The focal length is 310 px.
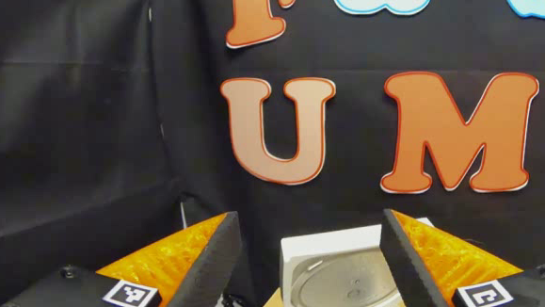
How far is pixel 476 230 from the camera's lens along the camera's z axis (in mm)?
579

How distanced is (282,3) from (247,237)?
829 mm

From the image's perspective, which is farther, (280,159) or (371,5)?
(280,159)

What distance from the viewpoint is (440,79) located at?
1.798 ft

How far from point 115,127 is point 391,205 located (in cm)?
74.8

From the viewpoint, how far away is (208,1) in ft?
2.574

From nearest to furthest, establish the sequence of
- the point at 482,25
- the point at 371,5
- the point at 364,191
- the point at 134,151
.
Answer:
1. the point at 482,25
2. the point at 371,5
3. the point at 364,191
4. the point at 134,151

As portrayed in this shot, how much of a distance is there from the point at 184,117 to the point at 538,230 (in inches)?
41.82

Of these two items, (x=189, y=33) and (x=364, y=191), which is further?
(x=189, y=33)

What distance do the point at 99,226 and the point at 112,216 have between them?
0.056 metres

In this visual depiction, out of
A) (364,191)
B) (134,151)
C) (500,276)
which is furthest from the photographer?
(134,151)

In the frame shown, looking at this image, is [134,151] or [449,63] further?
[134,151]

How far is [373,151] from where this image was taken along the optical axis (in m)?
0.663

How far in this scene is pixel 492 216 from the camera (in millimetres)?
555

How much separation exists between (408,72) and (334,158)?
290 mm

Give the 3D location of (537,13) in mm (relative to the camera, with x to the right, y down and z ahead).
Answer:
(574, -308, 389)

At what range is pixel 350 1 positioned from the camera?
0.604 meters

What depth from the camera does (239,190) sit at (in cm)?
92.7

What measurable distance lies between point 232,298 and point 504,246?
1.020 m

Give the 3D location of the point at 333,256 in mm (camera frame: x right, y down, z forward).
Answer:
(77, 164, 386)

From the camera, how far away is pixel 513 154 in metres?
0.502

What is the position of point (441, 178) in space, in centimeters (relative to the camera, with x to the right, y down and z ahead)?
(37.1, 8.0, 59.7)

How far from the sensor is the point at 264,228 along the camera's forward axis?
908 millimetres
